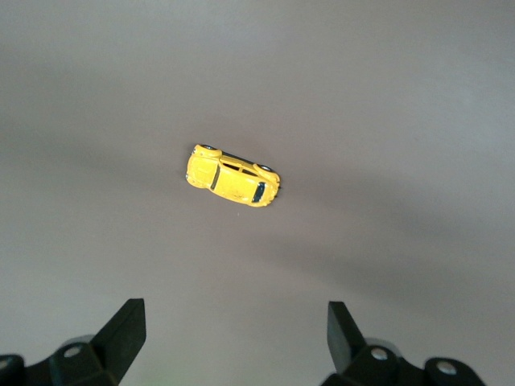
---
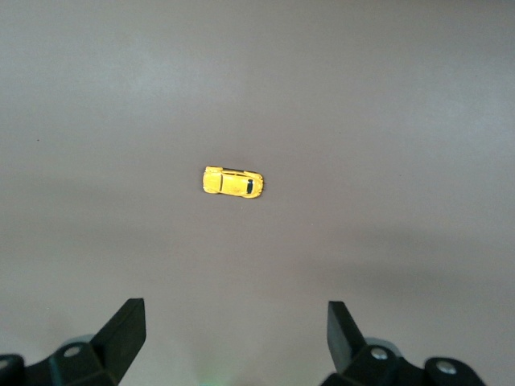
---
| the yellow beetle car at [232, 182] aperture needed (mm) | 43 |
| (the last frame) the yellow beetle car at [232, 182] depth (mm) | 538 |
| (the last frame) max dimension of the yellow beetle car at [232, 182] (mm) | 107 |
